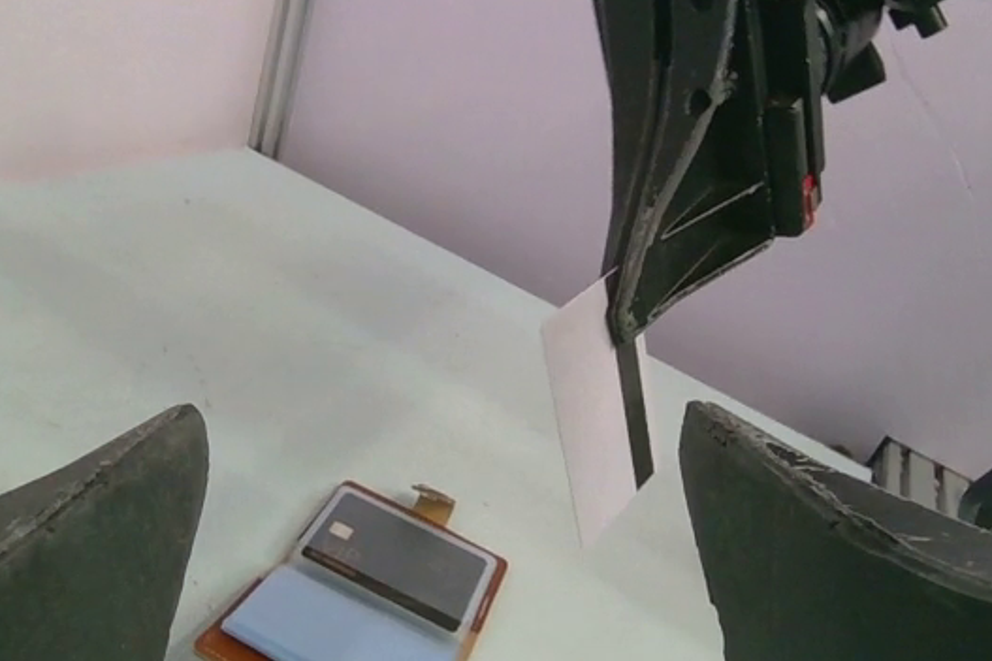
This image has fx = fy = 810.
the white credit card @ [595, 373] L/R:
Right.
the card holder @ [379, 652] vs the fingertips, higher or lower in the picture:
Lower.
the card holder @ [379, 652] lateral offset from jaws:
Left: 0.03 m.
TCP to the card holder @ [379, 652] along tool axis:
0.04 m.
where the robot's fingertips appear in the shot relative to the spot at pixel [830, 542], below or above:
Above.
